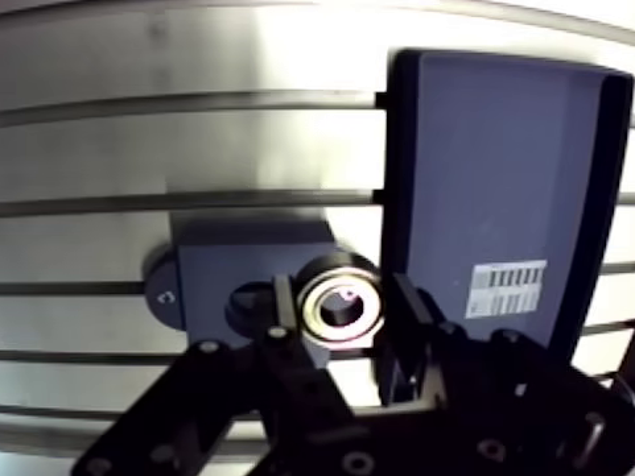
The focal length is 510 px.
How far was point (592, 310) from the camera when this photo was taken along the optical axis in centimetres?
31.7

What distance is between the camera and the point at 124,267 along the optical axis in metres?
0.255

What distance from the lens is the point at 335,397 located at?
0.103m

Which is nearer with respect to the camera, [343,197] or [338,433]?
[338,433]

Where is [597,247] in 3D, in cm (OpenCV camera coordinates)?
(16.5, 0.5, 26.4)

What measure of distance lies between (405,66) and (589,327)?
0.241 m

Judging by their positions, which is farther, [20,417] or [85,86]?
[20,417]

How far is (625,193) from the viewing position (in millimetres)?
286

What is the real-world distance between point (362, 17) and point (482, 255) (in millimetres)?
143

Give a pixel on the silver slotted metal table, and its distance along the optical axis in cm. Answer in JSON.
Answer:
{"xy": [25, 164], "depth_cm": 22.4}

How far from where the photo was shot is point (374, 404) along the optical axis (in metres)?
0.322

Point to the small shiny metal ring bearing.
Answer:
[342,307]

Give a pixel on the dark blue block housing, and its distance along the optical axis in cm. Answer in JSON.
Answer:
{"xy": [222, 263], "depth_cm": 23.5}

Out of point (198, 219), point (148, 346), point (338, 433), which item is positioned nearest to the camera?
point (338, 433)

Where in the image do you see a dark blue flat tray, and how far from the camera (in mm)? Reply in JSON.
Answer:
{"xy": [486, 164], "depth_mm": 253}

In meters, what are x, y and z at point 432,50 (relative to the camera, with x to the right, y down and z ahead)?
(0.053, -0.084, 0.214)

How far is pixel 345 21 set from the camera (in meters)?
0.219

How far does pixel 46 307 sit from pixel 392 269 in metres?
0.195

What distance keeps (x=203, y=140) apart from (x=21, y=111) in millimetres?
96

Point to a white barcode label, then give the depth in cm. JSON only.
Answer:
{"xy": [504, 289], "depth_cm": 28.8}

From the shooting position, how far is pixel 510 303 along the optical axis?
0.294 m

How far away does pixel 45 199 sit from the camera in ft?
0.766
